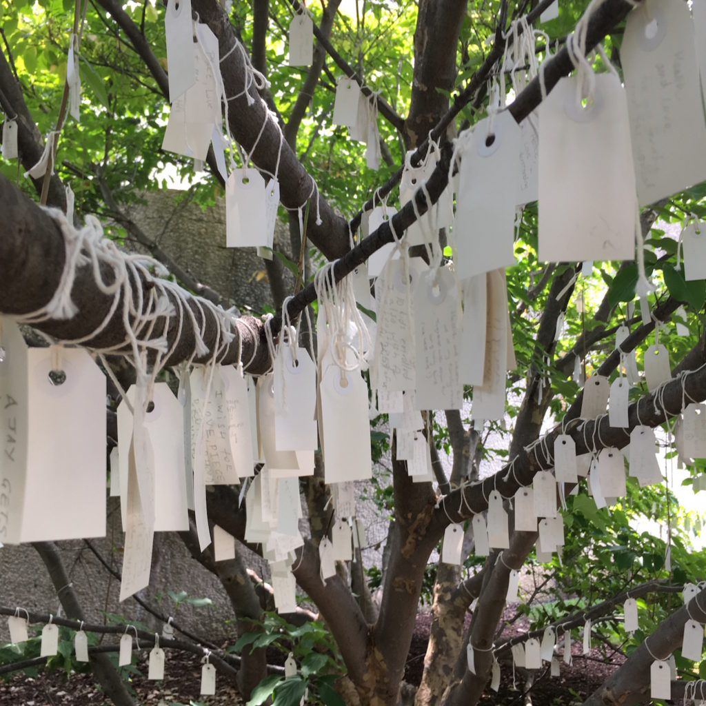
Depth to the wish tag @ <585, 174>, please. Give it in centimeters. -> roughly 71.0 cm
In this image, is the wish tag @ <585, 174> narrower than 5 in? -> yes
